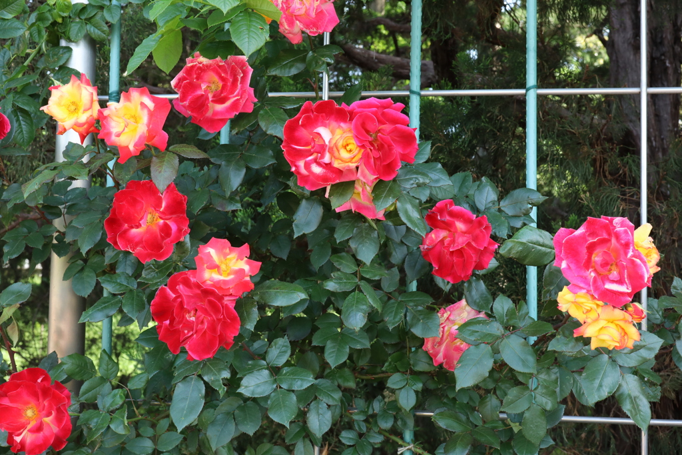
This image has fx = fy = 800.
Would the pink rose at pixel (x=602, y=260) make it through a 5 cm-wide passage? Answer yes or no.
No.
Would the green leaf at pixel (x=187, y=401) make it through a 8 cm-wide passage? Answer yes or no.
Yes.
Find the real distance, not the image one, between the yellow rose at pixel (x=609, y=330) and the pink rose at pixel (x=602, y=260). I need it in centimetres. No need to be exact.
I'd say 7 cm.
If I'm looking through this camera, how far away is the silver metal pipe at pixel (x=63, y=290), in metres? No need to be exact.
It's about 1.01 m away.
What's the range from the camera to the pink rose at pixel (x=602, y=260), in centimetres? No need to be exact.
Depth: 79 cm.
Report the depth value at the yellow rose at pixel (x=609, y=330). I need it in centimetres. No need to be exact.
The yellow rose at pixel (x=609, y=330) sits about 79 cm away.
